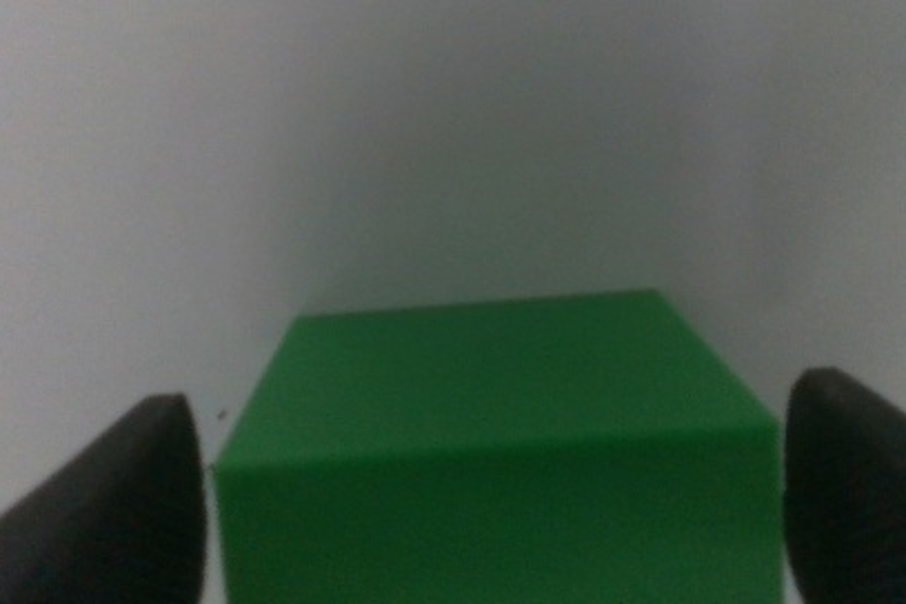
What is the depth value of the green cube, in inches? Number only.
4
